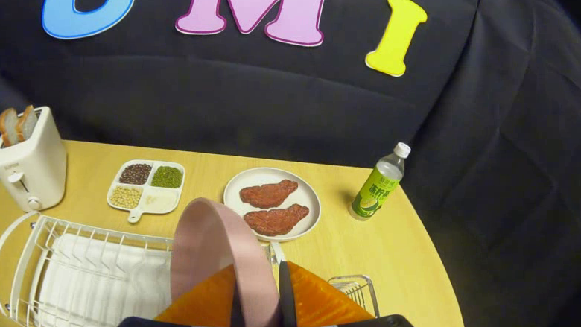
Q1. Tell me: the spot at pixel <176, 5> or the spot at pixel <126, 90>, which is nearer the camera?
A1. The spot at pixel <176, 5>.

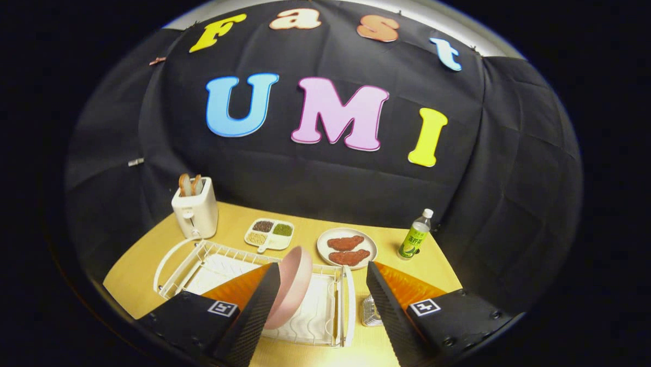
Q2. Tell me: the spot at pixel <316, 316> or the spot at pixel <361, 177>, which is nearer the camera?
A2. The spot at pixel <316, 316>.

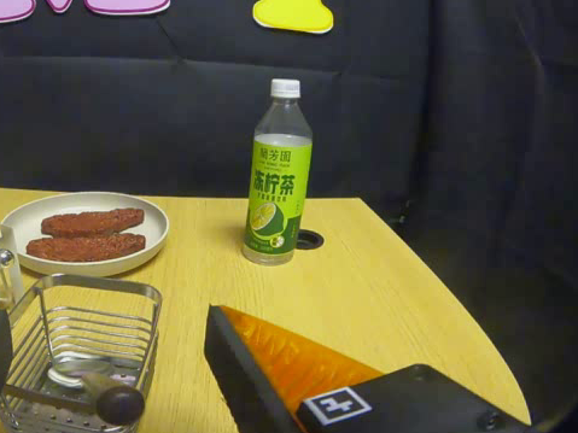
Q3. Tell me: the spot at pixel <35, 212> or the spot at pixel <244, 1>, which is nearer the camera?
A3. The spot at pixel <35, 212>.

